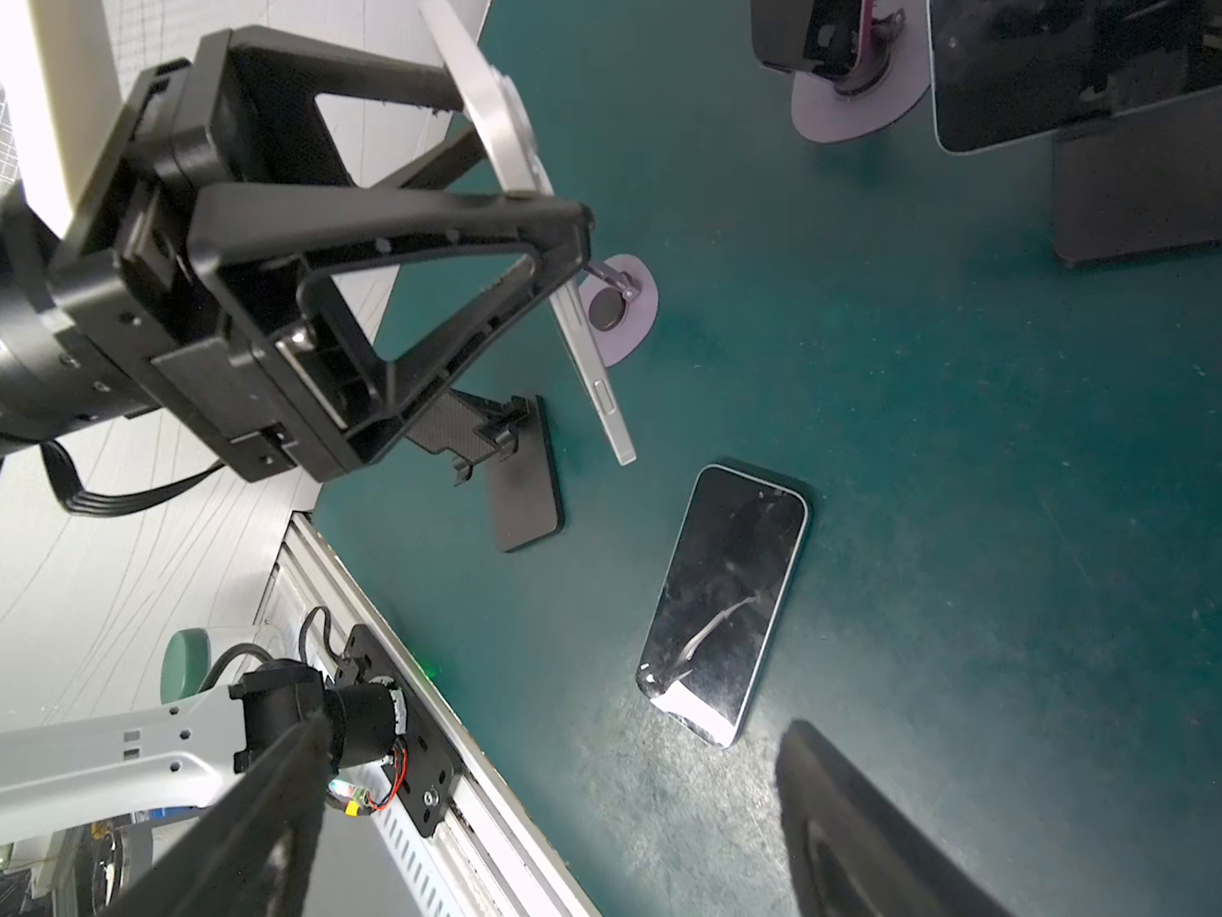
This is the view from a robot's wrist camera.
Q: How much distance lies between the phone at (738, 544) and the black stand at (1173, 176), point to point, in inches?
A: about 9.7 inches
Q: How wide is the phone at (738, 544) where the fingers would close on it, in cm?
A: about 6.7 centimetres
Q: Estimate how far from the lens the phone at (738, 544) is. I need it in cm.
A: about 32.8 centimetres
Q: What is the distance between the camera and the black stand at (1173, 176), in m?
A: about 0.236 metres
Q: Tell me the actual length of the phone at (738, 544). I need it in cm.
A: about 14.6 centimetres
